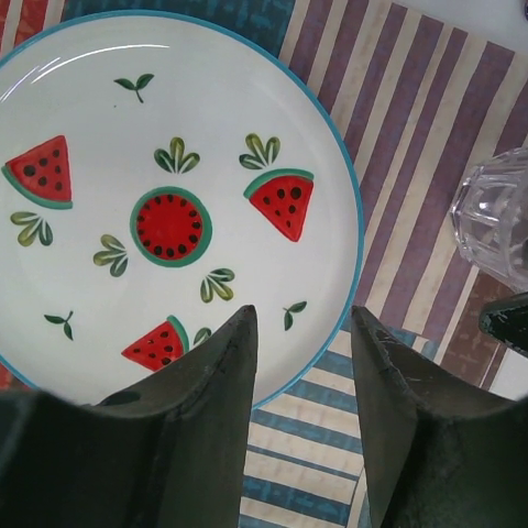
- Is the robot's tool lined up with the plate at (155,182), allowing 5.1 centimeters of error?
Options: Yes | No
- No
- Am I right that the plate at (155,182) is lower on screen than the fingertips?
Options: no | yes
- no
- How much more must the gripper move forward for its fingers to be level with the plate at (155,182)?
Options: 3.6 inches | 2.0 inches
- 3.6 inches
